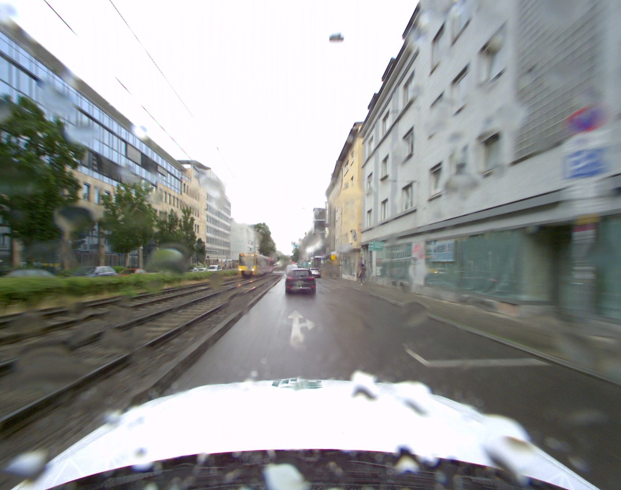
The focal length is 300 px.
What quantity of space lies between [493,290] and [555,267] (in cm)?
162

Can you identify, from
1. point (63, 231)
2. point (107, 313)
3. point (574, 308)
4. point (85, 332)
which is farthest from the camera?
point (63, 231)

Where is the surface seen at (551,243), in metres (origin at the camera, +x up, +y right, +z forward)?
(0.00, 6.61, 8.81)

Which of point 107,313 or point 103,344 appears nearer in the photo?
point 103,344

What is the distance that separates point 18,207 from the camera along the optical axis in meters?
18.8

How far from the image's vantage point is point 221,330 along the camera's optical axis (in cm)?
694

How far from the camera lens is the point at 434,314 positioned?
9108 millimetres

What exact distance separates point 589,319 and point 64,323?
12.0 m

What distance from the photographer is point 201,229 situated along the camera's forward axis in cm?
6454

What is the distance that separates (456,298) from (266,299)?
8.14m

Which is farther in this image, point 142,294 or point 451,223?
point 142,294

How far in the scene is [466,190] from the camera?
1112 centimetres

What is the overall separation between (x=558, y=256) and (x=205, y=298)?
42.5 ft

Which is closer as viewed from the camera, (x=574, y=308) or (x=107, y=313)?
(x=574, y=308)

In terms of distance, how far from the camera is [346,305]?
12259mm

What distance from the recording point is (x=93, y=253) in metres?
29.3

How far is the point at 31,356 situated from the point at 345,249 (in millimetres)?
30208

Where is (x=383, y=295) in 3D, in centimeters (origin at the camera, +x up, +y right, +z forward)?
(-246, 350, 1488)

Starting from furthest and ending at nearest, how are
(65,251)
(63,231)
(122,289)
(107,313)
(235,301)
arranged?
(65,251)
(63,231)
(122,289)
(235,301)
(107,313)

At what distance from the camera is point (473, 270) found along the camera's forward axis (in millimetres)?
10908

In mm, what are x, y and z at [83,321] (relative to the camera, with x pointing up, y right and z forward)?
(-2065, -6205, 7735)

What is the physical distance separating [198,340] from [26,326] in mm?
5532

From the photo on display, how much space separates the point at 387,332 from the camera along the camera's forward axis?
731 cm
